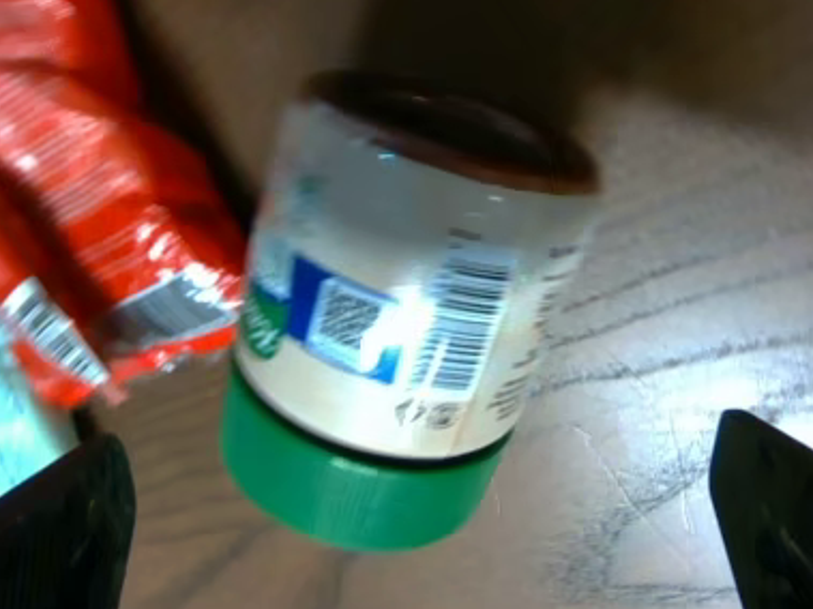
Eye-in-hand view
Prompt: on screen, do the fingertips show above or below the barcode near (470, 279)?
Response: below

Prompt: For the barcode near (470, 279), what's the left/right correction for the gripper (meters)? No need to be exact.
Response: 0.01 m to the right

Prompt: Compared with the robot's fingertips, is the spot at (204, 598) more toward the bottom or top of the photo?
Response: bottom

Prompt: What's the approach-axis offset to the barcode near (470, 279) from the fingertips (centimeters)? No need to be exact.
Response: approximately 3 cm

